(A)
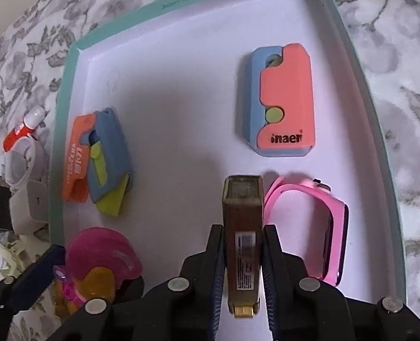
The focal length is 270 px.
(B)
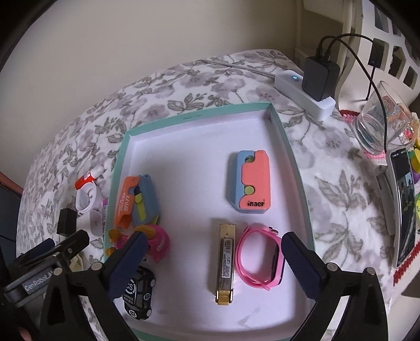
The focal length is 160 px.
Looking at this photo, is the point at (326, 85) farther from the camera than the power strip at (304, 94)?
No
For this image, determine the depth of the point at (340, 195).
15.5 cm
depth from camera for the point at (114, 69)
32.2 cm
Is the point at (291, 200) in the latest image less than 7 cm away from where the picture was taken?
No
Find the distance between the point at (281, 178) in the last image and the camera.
17.9 cm
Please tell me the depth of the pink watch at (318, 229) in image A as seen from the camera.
14.3 cm
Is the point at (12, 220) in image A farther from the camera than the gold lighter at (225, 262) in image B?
Yes
